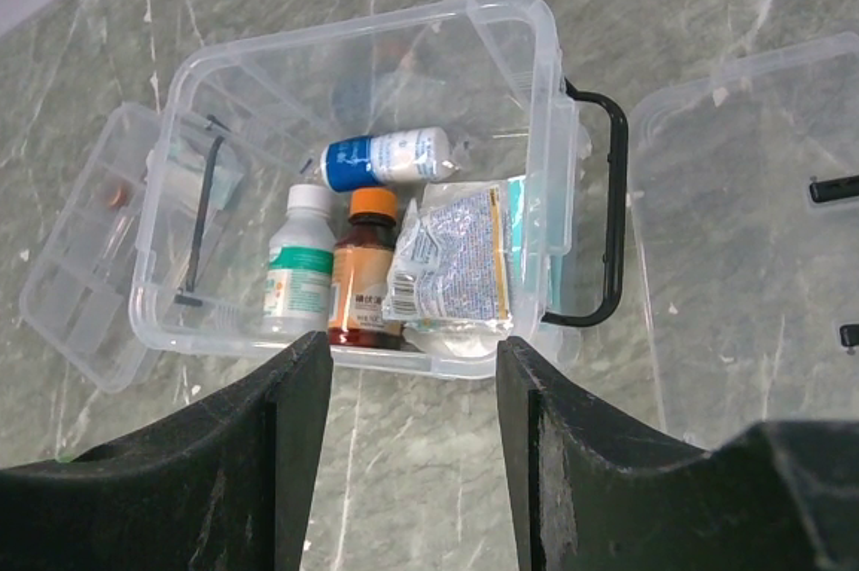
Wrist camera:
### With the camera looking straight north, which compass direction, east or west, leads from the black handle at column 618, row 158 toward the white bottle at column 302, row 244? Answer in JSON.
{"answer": "west"}

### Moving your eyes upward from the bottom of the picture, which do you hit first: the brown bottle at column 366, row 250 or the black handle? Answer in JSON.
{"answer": "the brown bottle"}

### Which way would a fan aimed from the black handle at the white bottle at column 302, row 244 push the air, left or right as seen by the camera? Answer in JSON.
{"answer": "left"}

